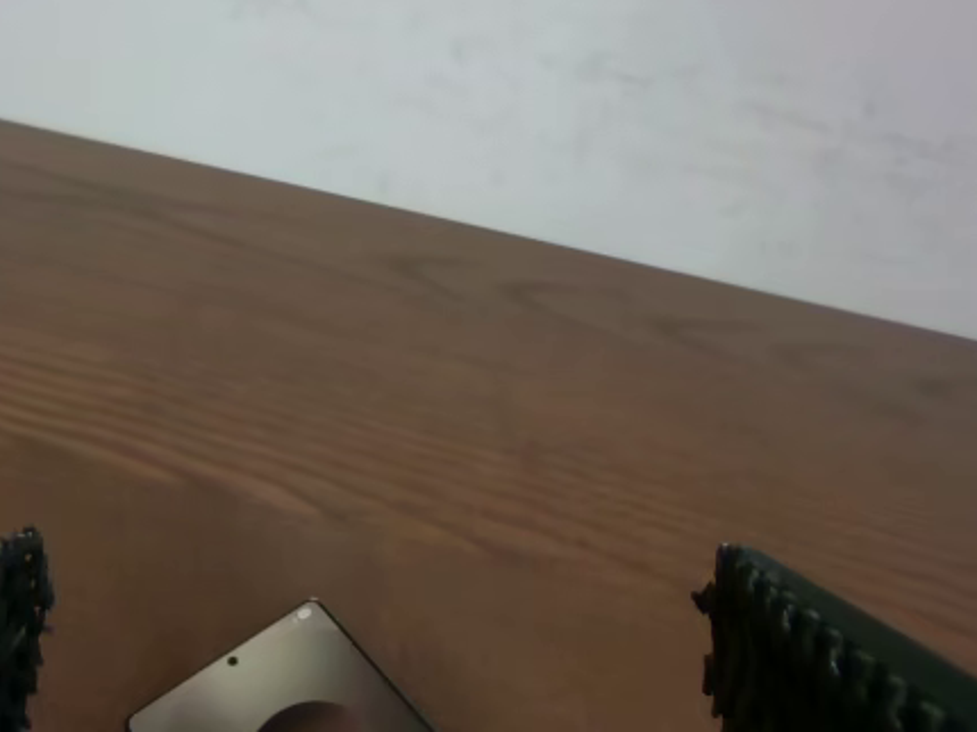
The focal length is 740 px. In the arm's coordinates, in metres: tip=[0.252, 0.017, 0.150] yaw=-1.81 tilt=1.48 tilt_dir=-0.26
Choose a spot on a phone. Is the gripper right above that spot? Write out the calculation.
Phone: at (280, 685)
Going straight down, the gripper lands: below the image
Offset right in the image ≈ -0.007 m
Offset up in the image ≈ 0.080 m
Image right, in the arm's axes = (cos(yaw), sin(yaw)) = (cos(-1.81), sin(-1.81)) = (-0.237, -0.972)
Image up, in the arm's axes = (-sin(yaw), cos(yaw)) = (0.972, -0.237)
Move = offset right × image right + offset up × image up = -0.007 × (-0.237, -0.972) + 0.080 × (0.972, -0.237) = (0.079, -0.012) m
Goal = tip + move = (0.252, 0.017) + (0.079, -0.012) = (0.331, 0.005) m
Length of the move = √(0.079² + (-0.012)²) = 0.080 m
Lined up (within 0.02 m)? 0.080 ≥ 0.02, so no
